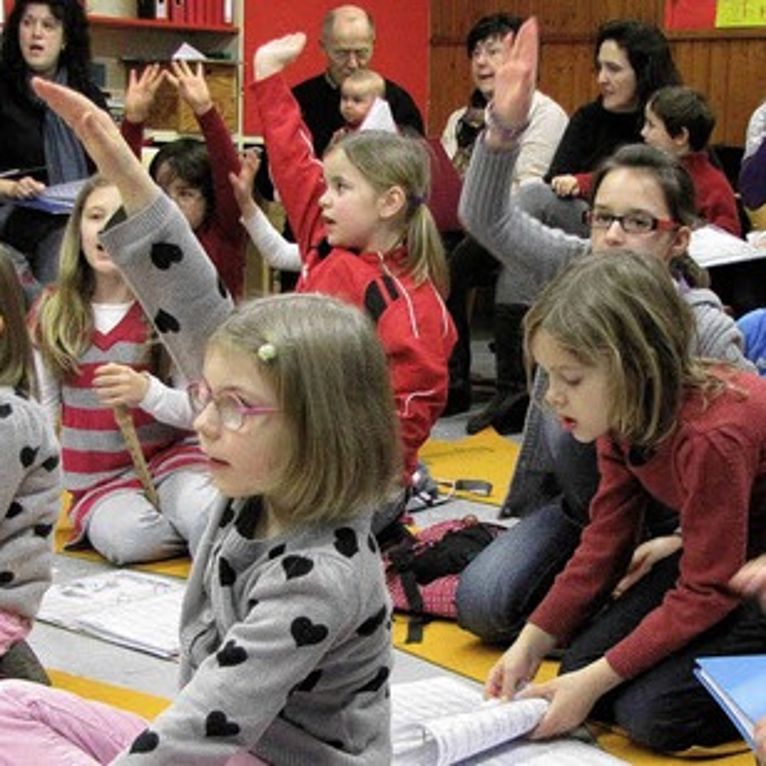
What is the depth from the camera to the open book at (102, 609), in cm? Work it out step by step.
Opposite edges: (45, 593), (179, 632)
Actual size across the view ~ 26.1 cm
Size in pixels = sqrt((179 - 45)**2 + (632 - 593)**2) = 140 px
Focal length ~ 1480 px
Distance from the camera = focal length * actual size / size in pixels = 1480 * 26.1 / 140 = 275.9 cm
